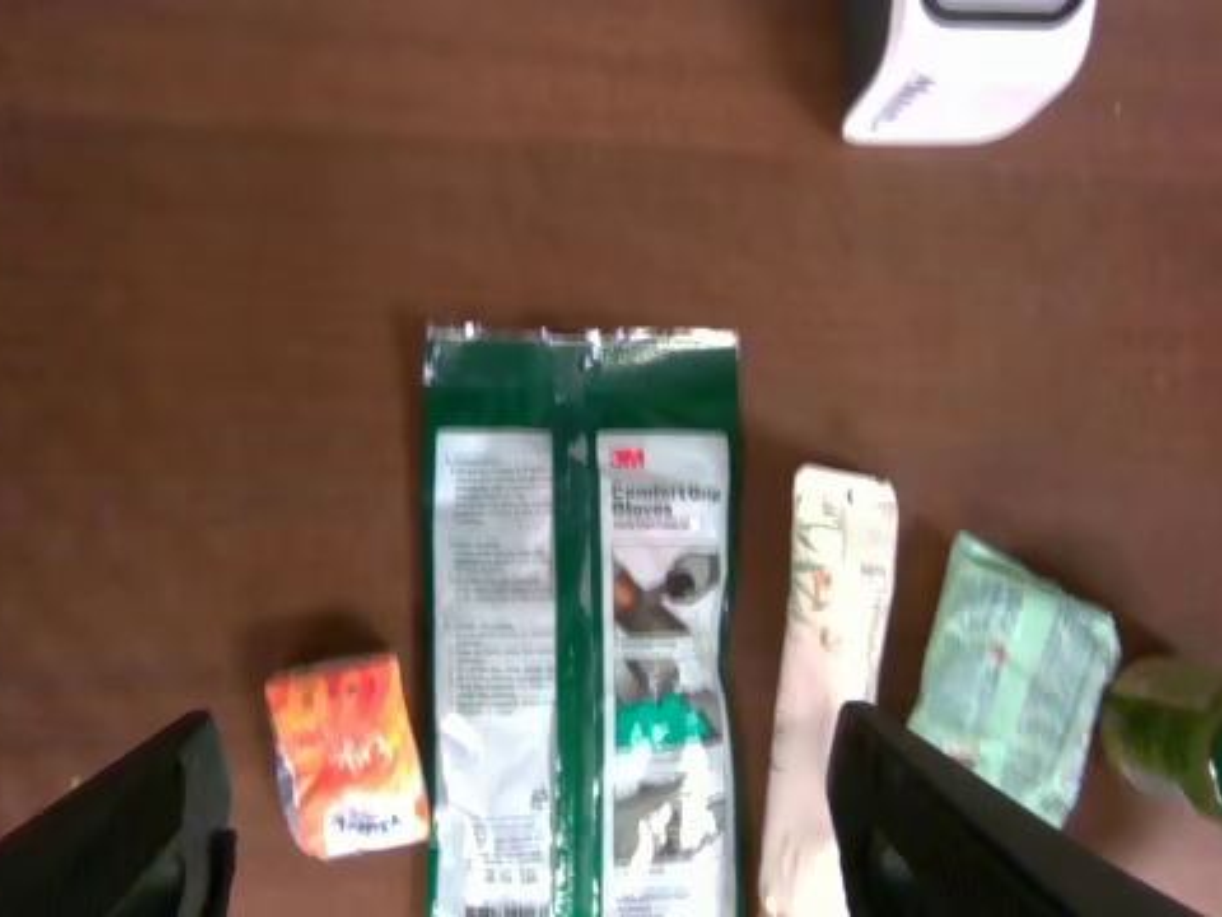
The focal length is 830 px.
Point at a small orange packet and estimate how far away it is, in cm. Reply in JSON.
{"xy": [347, 755], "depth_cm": 32.7}
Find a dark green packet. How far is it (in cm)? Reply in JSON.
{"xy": [579, 421], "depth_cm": 36.4}
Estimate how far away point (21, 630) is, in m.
0.341
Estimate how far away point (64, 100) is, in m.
0.354
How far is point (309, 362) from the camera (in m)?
0.361
